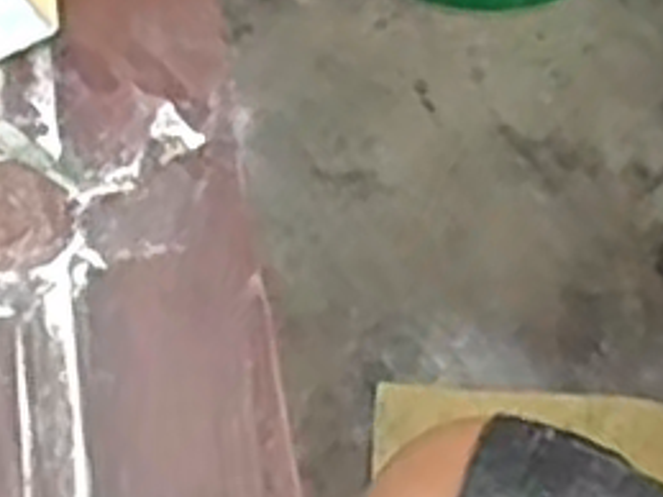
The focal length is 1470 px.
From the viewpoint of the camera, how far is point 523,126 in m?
1.207

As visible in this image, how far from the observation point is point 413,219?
1163 mm

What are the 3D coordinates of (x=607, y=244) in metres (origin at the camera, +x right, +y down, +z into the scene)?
(0.213, -0.003, 1.131)

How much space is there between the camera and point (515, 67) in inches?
48.93

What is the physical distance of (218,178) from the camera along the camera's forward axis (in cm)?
64.4

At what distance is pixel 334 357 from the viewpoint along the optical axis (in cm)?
107.1

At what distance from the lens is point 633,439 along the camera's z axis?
1030mm

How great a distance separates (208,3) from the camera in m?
0.706

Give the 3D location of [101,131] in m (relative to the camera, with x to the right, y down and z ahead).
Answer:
(-0.102, -0.052, 0.656)

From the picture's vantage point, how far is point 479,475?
0.513 m

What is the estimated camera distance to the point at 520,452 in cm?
51.8

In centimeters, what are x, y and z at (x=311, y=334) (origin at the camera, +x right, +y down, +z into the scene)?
(-1.5, 6.3, 108.1)

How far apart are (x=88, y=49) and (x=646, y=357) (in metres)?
0.546

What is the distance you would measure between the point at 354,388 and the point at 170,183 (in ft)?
1.464
